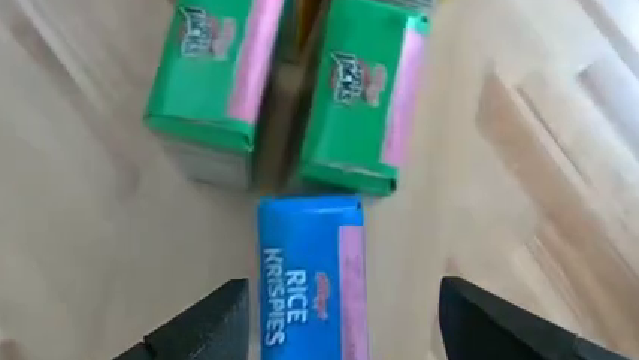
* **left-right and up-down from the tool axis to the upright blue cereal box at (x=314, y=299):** 8 mm left / 32 mm down
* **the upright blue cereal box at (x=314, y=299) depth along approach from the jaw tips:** 53 mm
